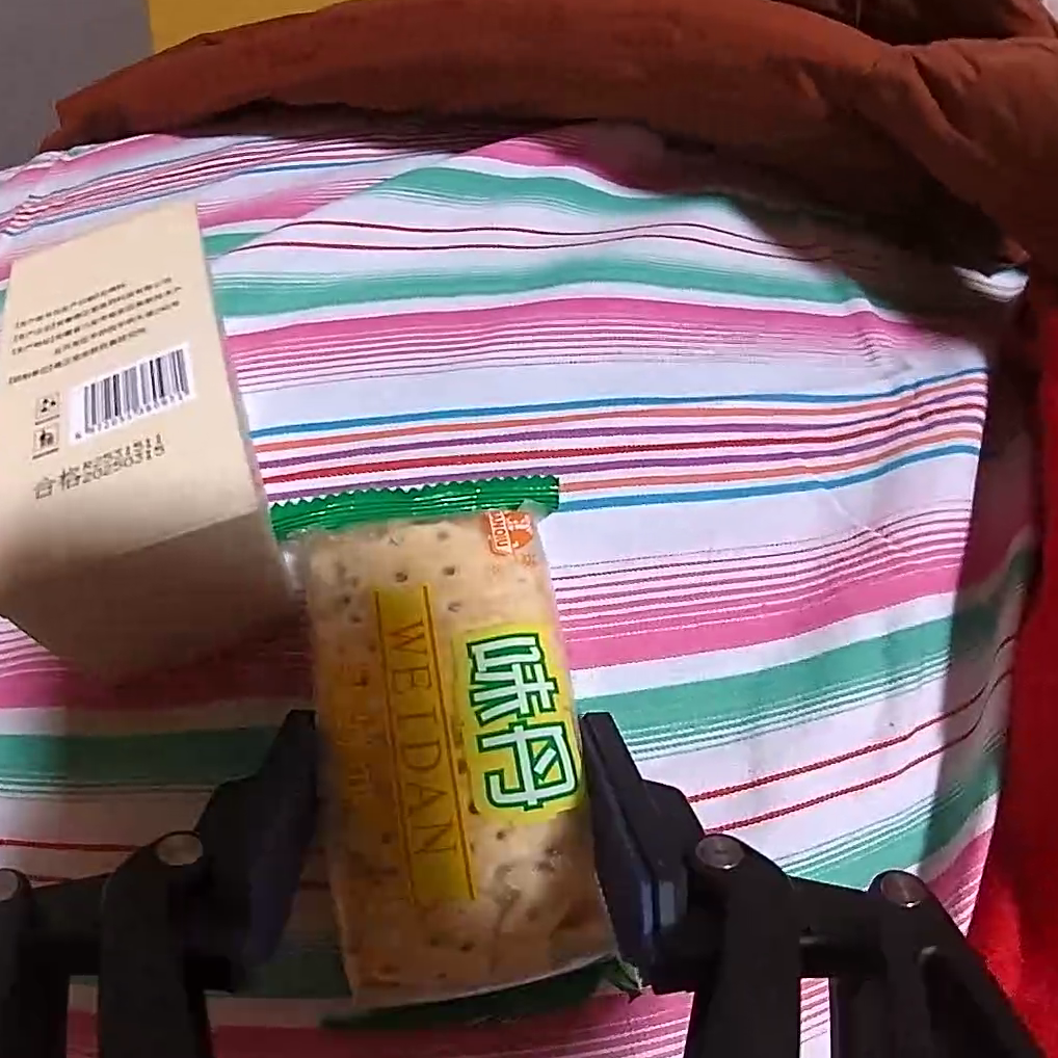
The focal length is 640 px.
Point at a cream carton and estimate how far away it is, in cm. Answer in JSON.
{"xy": [117, 447], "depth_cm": 9.6}
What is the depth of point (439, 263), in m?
0.186
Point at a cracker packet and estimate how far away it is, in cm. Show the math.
Location: (450, 748)
Edges: (325, 757), (575, 726)
Apparent size = sqrt((575 - 325)^2 + (757 - 726)^2) = 252 px
Actual size ≈ 4.3 cm
Distance = focal length * actual size / apparent size = 640 * 4.3 / 252 = 10.9 cm
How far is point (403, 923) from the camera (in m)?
0.091
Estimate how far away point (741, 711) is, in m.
0.126
